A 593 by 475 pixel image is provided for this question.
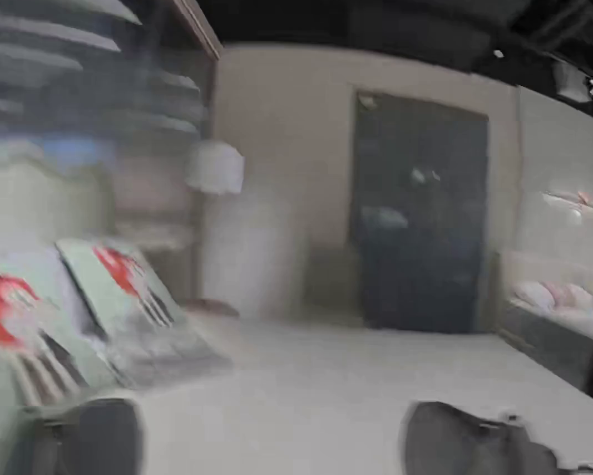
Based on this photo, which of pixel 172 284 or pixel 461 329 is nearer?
pixel 172 284

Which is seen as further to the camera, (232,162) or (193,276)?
(193,276)

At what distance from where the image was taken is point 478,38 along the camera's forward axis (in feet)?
7.206

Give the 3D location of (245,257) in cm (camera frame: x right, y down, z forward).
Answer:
(-47.6, 18.5, 292.9)

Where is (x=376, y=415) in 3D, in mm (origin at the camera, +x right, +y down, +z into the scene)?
(195, 411, 649)

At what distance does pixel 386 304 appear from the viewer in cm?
290.6

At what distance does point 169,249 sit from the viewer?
7.440ft

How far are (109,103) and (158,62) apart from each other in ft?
2.206

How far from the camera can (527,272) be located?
2.589 meters

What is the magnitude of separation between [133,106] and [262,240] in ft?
5.483

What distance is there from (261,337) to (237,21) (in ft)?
10.795

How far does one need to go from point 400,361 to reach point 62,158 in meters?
1.538

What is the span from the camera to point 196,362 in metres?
0.810

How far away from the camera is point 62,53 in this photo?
971mm

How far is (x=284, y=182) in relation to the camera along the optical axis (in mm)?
2920

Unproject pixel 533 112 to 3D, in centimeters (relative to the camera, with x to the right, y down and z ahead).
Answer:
(267.1, -145.2, 276.1)

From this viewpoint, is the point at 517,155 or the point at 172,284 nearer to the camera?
the point at 172,284

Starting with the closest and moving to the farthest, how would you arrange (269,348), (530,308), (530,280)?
(269,348), (530,308), (530,280)

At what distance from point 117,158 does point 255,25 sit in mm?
2350

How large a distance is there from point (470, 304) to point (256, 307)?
215.8 cm

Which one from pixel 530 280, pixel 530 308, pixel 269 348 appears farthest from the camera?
pixel 530 280

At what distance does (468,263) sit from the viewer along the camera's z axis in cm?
286.4

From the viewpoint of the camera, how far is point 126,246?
1.078 meters
